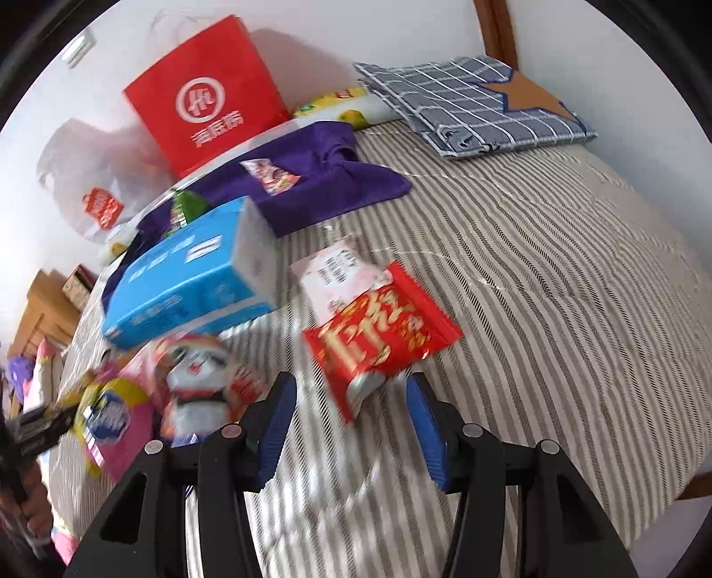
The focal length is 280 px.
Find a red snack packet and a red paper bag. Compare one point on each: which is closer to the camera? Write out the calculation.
Red snack packet: at (391, 326), depth ~ 12.0 cm
Red paper bag: at (211, 95), depth ~ 29.4 cm
Compare the depths: 12.0 < 29.4
Answer: red snack packet
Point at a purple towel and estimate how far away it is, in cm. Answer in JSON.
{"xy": [334, 185], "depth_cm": 21.0}
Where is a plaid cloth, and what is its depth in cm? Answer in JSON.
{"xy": [443, 101], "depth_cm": 26.7}
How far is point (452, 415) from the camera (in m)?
0.078
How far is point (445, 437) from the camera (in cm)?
6.9
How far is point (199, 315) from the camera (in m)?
0.170
